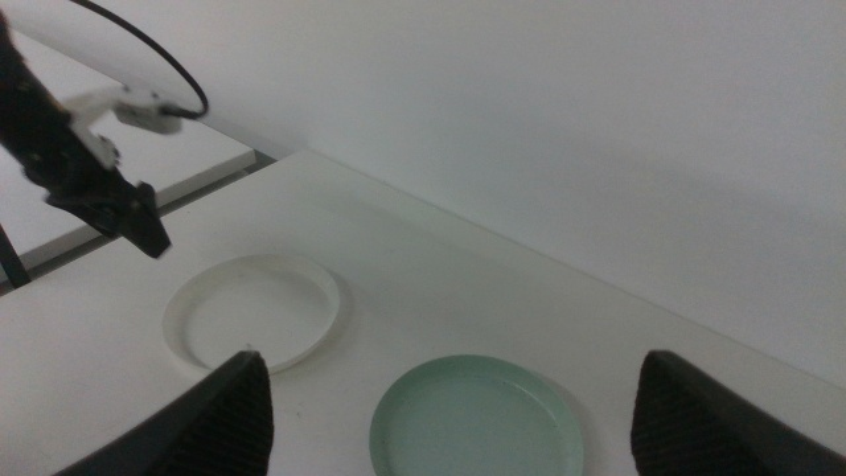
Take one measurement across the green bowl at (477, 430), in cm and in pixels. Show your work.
Real size ≈ 18.6 cm
Edges: (373, 415), (575, 415)
Size in the image = 575 − 373 = 202 px
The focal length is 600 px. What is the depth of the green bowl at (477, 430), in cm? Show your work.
Distance from the camera = focal length × real size / size in the image = 600 × 18.6 / 202 = 55.2 cm
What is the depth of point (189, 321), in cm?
65.1
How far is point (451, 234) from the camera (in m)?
0.807
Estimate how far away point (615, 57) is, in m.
0.593
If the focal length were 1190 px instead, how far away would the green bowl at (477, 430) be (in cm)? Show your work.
Distance from the camera = focal length × real size / size in the image = 1190 × 18.6 / 202 = 109.6 cm
